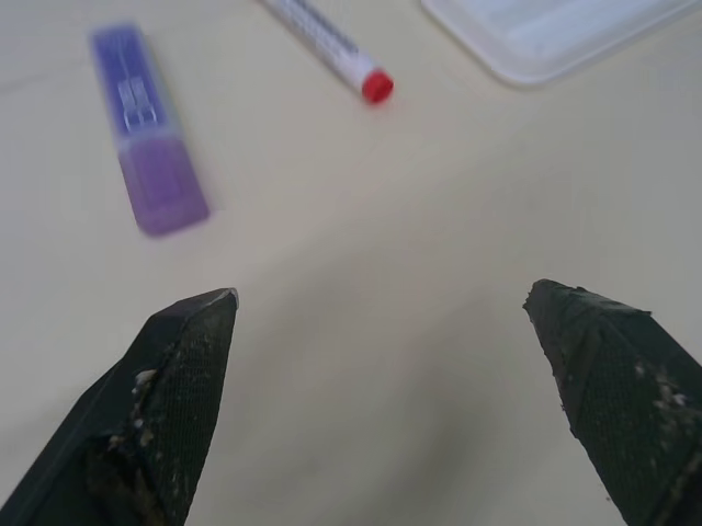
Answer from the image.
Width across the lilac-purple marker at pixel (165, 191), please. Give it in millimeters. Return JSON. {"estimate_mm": 28}
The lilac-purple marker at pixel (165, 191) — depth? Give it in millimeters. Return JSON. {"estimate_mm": 171}
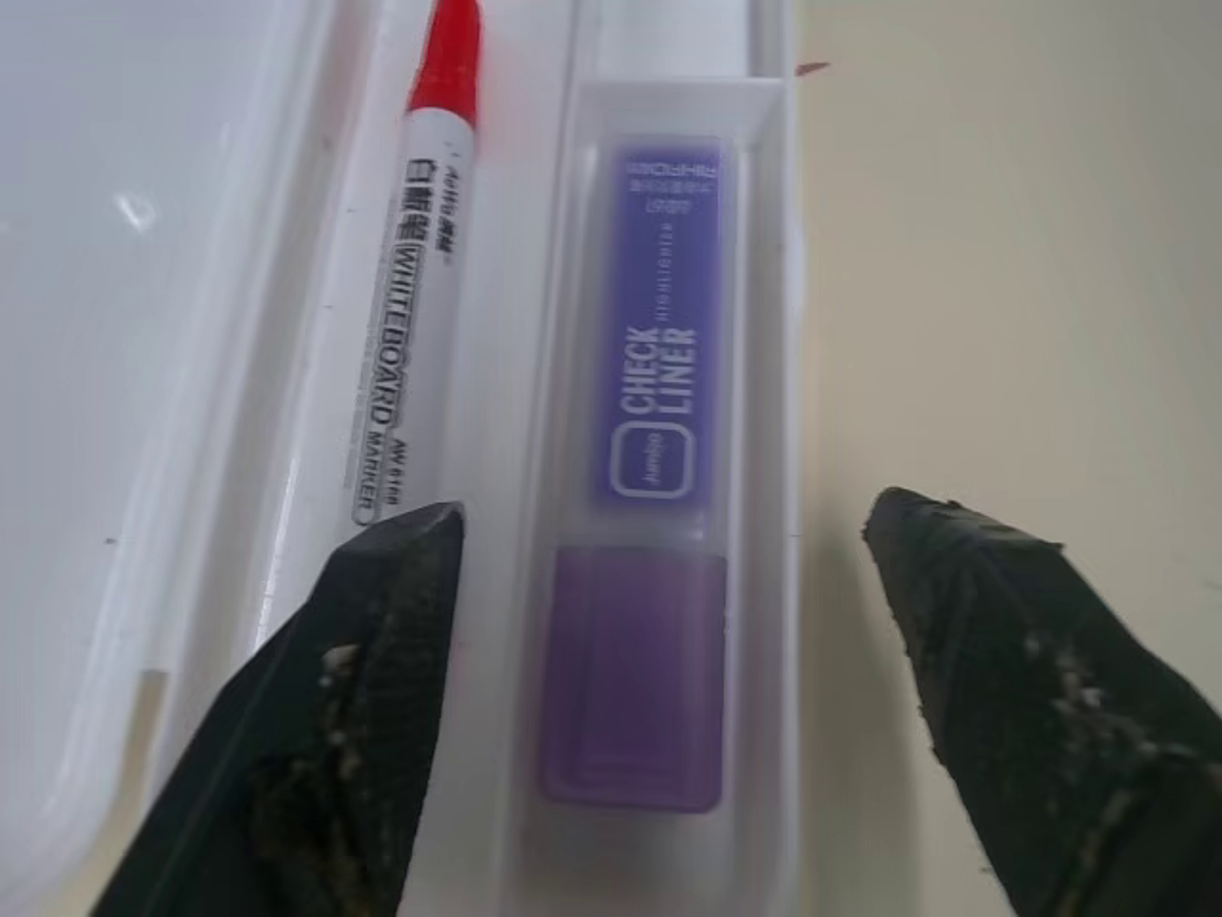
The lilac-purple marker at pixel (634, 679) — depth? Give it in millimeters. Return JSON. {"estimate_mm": 105}
